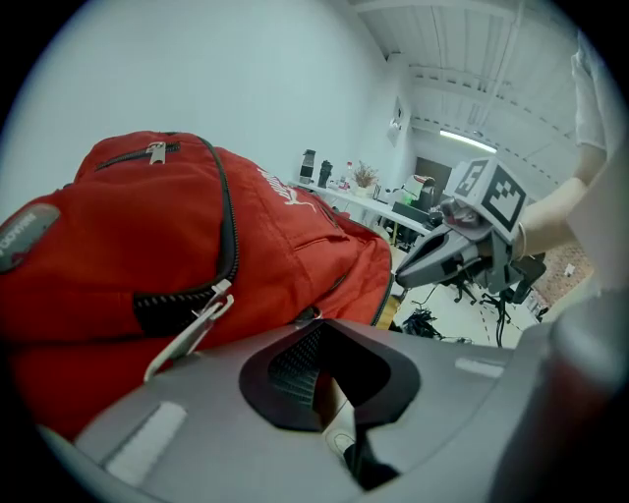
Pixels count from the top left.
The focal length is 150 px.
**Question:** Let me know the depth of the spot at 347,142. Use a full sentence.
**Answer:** The distance from the camera to the spot at 347,142 comes out to 1.35 m.

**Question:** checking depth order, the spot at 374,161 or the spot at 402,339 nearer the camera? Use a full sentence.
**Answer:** Looking at the spot at 374,161 and the spot at 402,339, the camera sits closer to the spot at 402,339.

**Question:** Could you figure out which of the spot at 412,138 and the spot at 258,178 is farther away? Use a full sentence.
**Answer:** Of the spot at 412,138 and the spot at 258,178, the more distant from the viewpoint is the spot at 412,138.

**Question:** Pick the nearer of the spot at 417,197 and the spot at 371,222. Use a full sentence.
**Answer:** Comparing how far the spot at 417,197 and the spot at 371,222 are from the camera, the nearer is the spot at 417,197.

